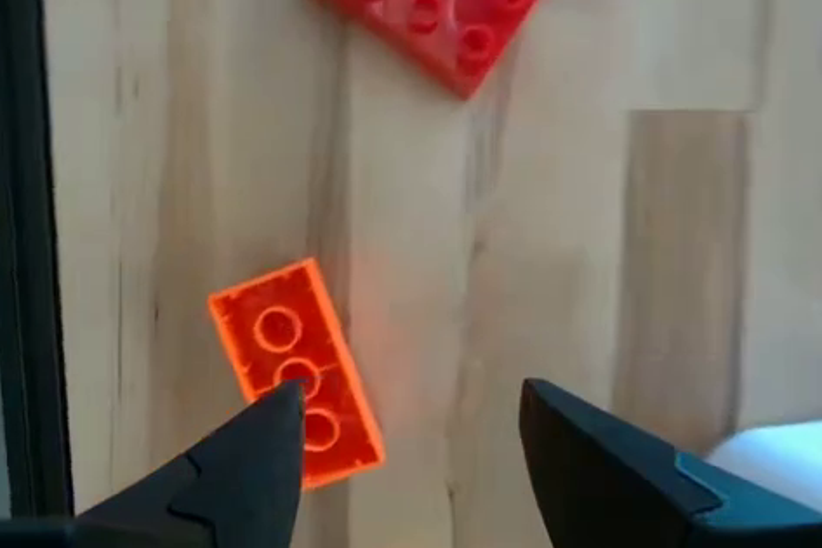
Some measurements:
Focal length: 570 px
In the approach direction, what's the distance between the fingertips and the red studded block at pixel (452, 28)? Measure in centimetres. 8.8 centimetres
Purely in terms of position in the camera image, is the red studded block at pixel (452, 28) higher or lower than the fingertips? higher
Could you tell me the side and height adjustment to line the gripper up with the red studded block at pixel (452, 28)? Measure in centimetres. right 1.5 centimetres, up 7.5 centimetres
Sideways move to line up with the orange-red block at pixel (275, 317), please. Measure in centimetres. left 3.6 centimetres
